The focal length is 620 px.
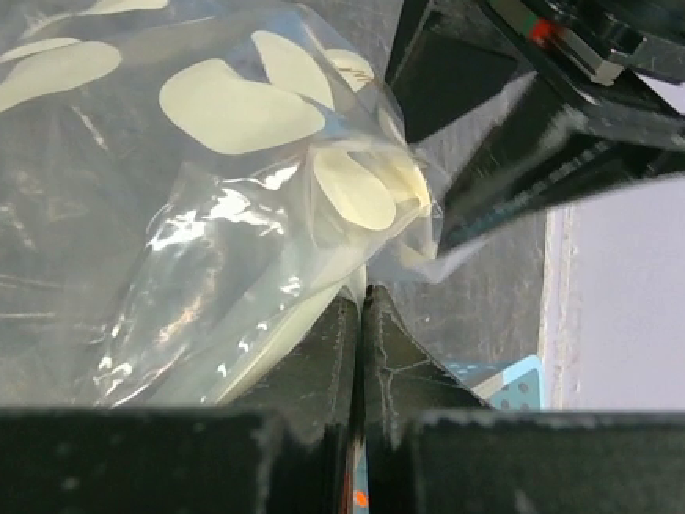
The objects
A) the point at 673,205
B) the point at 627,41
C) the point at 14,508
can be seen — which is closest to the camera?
the point at 14,508

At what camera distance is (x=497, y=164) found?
186 mm

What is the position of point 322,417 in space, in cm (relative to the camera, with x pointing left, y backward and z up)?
(0.2, -7.5, -1.9)

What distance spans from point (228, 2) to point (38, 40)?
111 mm

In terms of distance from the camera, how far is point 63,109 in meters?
0.255

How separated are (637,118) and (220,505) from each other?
176 millimetres

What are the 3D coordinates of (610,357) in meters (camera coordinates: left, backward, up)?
(-0.289, -0.654, -0.108)

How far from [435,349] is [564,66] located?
35.2cm

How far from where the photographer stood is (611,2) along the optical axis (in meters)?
0.168

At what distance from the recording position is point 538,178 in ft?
0.654

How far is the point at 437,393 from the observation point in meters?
0.084

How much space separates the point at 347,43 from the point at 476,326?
277mm

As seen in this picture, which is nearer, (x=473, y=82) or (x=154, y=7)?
(x=473, y=82)

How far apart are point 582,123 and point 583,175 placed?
0.158ft

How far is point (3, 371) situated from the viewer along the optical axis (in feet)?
0.767

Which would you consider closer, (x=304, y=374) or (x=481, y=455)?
(x=481, y=455)

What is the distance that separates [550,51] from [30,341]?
0.212 meters

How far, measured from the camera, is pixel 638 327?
0.640 m

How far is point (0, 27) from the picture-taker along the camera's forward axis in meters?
0.245

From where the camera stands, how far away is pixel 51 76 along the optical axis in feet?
0.833

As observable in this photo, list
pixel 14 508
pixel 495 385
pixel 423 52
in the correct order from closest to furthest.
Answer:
pixel 14 508, pixel 423 52, pixel 495 385

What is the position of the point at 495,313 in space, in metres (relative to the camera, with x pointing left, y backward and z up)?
(-0.145, -0.579, -0.053)

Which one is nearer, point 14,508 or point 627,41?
point 14,508
